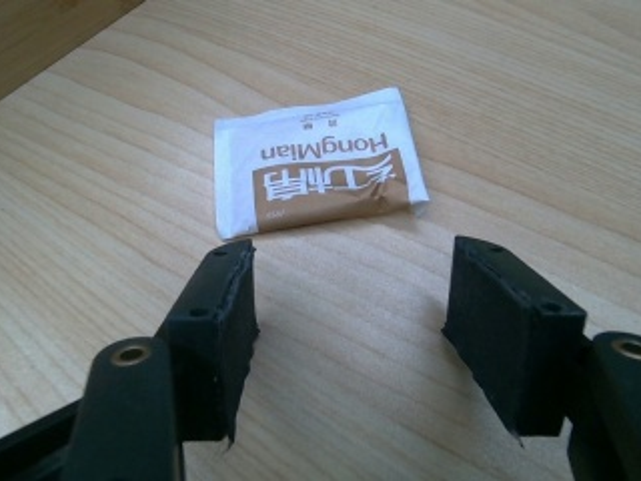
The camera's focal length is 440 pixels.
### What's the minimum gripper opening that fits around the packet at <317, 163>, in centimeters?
Close to 5.9 cm.

